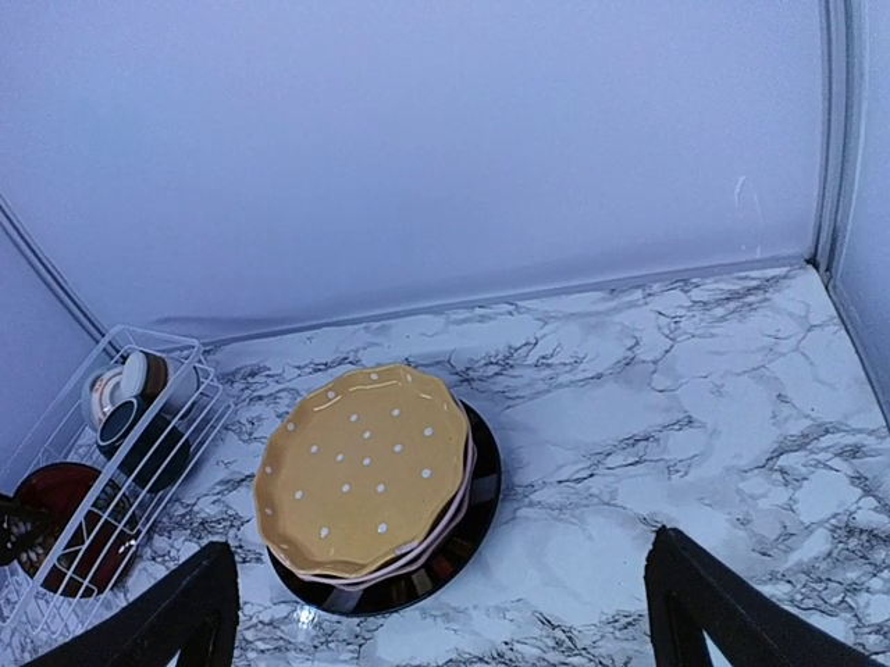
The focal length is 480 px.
What's the tool-frame vertical offset between the gripper's line and the black plate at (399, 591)? Tell me briefly. Just 22.5 centimetres down.
what's the forward distance to the black plate from the fingertips along the gripper's axis
Tell me briefly. Approximately 13.6 centimetres.
The black plate sideways from the fingers: how far? Tell me briefly. About 2.7 centimetres left.
